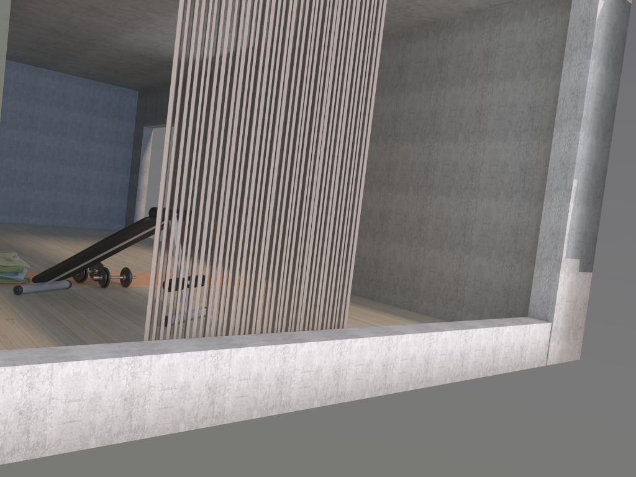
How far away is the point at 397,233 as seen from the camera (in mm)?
5482

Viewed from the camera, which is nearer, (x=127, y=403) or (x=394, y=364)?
(x=127, y=403)

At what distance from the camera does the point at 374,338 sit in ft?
8.98

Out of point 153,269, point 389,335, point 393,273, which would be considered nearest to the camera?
point 153,269

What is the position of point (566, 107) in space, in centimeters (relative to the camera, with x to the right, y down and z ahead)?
(176, -93, 392)

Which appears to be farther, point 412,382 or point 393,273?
point 393,273

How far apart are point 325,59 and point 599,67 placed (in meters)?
2.38

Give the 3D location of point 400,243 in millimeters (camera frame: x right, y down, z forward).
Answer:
(819, 52, 5438)

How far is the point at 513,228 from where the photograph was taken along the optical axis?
452 centimetres

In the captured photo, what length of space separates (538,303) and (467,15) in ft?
8.84

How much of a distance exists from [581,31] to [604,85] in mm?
424

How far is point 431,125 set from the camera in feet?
17.2

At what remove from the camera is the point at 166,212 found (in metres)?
2.18

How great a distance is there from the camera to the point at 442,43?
5.19m

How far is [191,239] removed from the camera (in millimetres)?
2263

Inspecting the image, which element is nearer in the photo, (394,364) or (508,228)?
(394,364)

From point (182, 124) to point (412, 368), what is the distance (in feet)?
5.70

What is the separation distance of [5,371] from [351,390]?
1.53m

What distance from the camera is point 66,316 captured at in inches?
137

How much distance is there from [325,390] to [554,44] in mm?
3399

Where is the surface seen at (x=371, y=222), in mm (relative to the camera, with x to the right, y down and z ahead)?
(556, -172, 5768)

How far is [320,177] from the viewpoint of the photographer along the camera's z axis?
8.74ft

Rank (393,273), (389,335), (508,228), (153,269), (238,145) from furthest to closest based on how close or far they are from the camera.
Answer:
(393,273) > (508,228) > (389,335) > (238,145) > (153,269)
